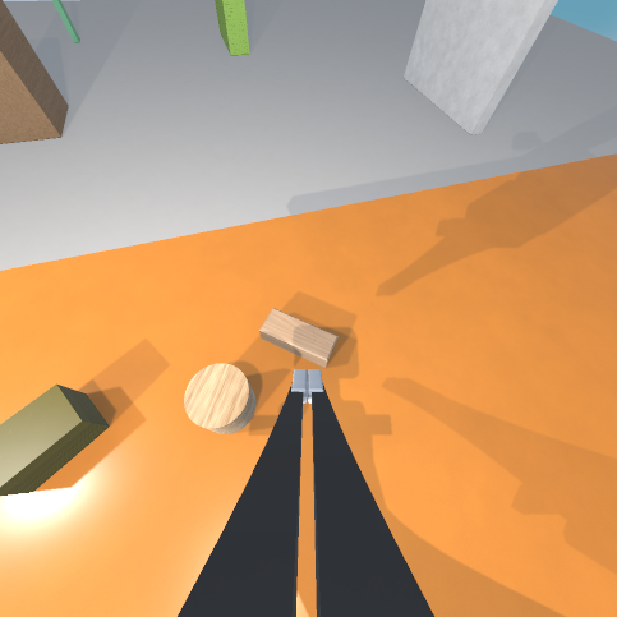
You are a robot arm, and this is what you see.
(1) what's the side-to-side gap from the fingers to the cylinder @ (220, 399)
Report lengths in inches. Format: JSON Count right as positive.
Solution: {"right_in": -2.2}
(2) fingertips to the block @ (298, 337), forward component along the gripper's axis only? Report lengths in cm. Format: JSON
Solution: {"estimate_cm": 6.2}
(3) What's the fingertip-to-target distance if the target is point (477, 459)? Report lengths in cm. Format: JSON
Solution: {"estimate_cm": 14.9}
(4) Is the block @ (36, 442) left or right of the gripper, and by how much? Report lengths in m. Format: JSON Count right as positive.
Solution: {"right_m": -0.163}
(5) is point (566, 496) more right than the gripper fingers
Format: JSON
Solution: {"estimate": true}
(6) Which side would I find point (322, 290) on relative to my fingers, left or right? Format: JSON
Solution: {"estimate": "right"}
